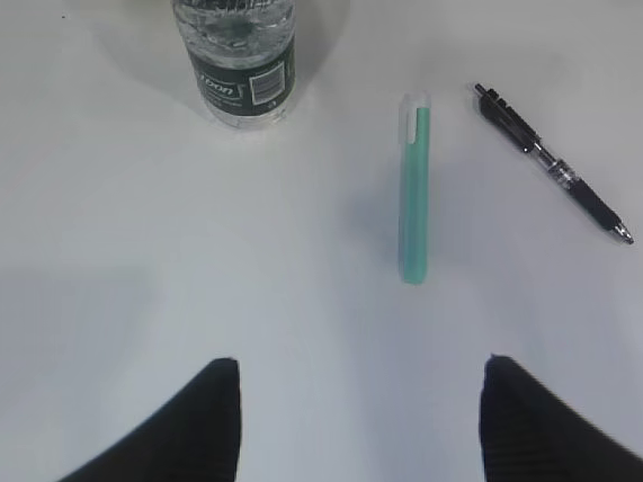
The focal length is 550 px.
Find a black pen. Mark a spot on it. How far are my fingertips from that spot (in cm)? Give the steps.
Where the fingertips would meet: at (361, 398), depth ≈ 12.0 cm
Black pen: at (493, 107), depth ≈ 37.5 cm
Ahead = object depth − fingertip depth = 37.5 − 12.0 = 25.5 cm
Right of the fingertips ≈ 9.4 cm
Down from the fingertips ≈ -12.9 cm
Straight-line distance = √(ahead² + right² + down²) = √(25.5² + 9.4² + (-12.9)²) = 30.1 cm
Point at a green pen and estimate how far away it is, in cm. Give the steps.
Location: (416, 106)
Opposite edges: (413, 284), (415, 95)
Span in pixels = √((415 − 413)² + (284 − 95)²) = 189 px
Actual span ≈ 13.1 cm
Distance = focal length × actual span / span in pixels = 550 × 13.1 / 189 = 38.1 cm
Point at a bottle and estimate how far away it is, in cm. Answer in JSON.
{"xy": [239, 39], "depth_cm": 26.3}
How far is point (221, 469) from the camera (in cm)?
10.5
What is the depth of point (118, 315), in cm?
33.0
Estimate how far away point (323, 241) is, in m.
0.351
